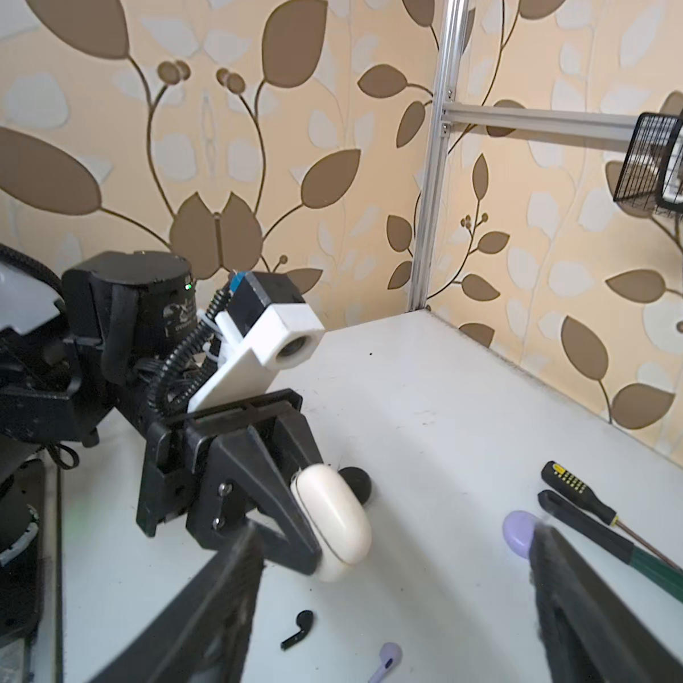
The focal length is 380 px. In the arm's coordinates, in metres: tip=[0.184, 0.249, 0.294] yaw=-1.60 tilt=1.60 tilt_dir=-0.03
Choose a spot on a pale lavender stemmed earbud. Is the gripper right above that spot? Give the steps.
Pale lavender stemmed earbud: pixel (386, 659)
Spot straight below the gripper: below the image
Error right in the image ≈ 0.033 m
Error up in the image ≈ 0.116 m
Image right, in the arm's axes = (cos(yaw), sin(yaw)) = (cos(-1.60), sin(-1.60)) = (-0.029, -1.000)
Image up, in the arm's axes = (-sin(yaw), cos(yaw)) = (1.000, -0.029)
Move = error right × image right + error up × image up = 0.033 × (-0.029, -1.000) + 0.116 × (1.000, -0.029) = (0.115, -0.036) m
Goal = tip + move = (0.184, 0.249) + (0.115, -0.036) = (0.299, 0.213) m
Length of the move = √(0.115² + (-0.036)²) = 0.121 m
Lined up (within 0.02 m)? 0.121 ≥ 0.02, so no
